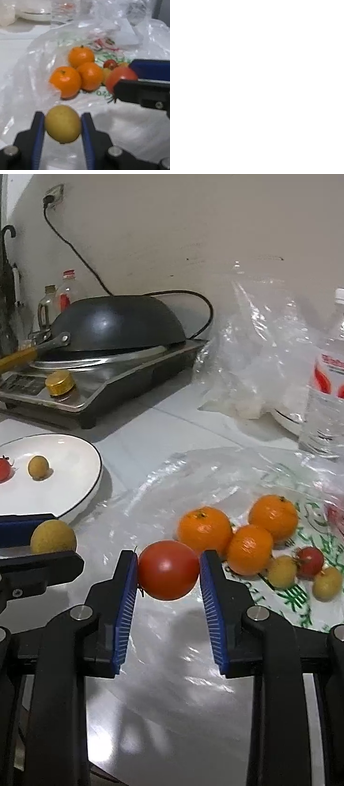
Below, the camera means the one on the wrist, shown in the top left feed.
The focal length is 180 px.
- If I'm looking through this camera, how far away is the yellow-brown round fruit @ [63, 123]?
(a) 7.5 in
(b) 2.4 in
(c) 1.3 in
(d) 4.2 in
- (d)
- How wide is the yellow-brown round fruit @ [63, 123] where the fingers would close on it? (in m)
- 0.023 m
